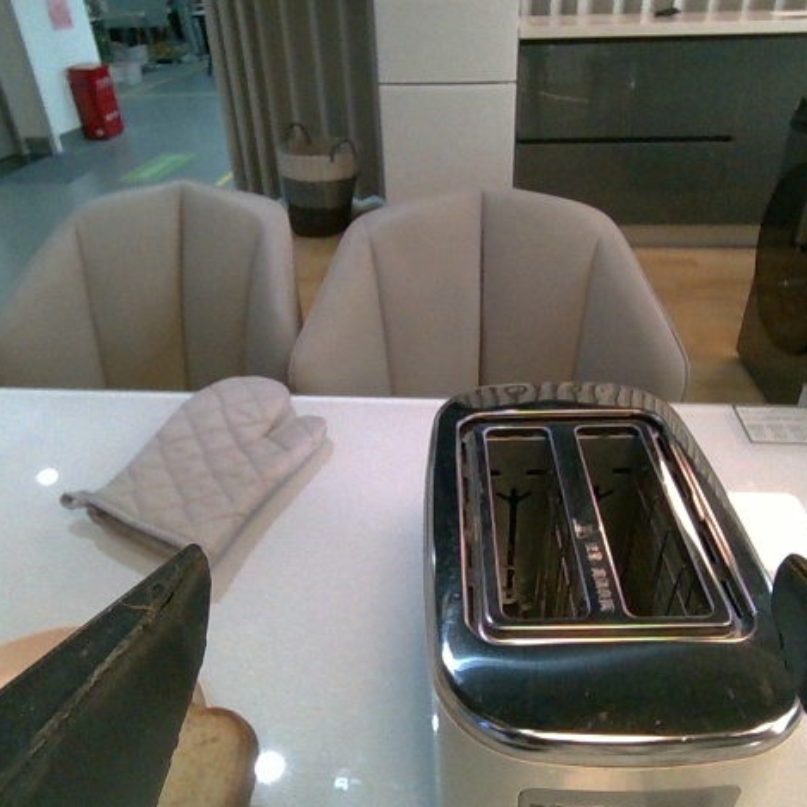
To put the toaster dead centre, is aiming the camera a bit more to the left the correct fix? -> no
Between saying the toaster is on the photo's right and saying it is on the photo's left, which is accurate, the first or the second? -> the first
